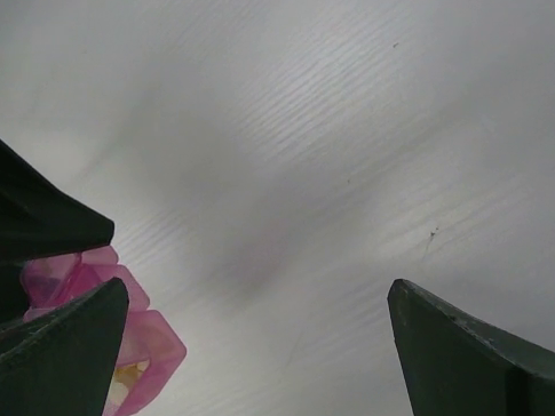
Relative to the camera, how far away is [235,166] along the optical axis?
0.25 metres

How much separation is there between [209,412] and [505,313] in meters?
0.17

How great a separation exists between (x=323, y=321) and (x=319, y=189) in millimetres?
66

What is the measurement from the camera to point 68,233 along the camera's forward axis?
178 mm

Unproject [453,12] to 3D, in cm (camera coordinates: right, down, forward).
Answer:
(7.6, -8.4, 19.8)

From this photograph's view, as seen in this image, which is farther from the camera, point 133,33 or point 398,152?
point 133,33

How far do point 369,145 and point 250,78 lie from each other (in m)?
0.08

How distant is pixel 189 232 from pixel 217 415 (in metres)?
0.11

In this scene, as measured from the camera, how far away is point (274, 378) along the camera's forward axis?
23.3cm

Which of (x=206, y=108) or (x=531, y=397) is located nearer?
(x=531, y=397)

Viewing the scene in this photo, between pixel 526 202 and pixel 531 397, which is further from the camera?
pixel 526 202

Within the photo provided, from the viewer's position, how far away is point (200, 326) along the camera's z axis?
259mm

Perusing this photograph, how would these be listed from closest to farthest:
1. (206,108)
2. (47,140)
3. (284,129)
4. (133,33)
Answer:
(284,129)
(206,108)
(133,33)
(47,140)

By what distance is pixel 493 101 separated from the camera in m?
0.19

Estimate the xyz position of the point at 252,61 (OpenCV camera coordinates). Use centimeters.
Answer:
(-1.4, -8.0, 24.9)

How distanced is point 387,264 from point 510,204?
5.7 centimetres

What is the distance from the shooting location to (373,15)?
216 mm

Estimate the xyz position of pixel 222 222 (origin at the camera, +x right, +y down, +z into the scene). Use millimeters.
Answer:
(-31, 8, 254)

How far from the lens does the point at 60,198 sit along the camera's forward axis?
0.19 meters

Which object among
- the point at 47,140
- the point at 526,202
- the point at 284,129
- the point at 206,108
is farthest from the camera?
the point at 47,140

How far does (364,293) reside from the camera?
0.693 feet

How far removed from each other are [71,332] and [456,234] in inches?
6.08

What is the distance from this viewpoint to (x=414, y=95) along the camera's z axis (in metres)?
0.20
